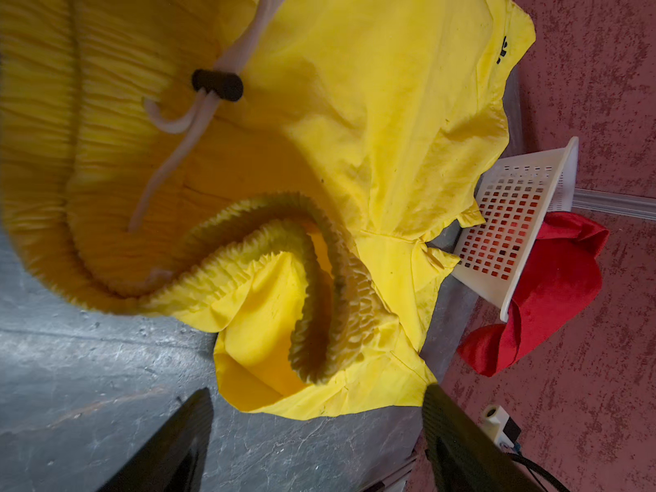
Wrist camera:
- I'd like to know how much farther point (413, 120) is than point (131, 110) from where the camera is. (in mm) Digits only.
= 138
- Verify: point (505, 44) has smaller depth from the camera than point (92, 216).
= no
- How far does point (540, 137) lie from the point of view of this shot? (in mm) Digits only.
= 603
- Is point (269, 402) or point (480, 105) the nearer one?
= point (269, 402)
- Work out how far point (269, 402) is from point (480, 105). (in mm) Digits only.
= 391
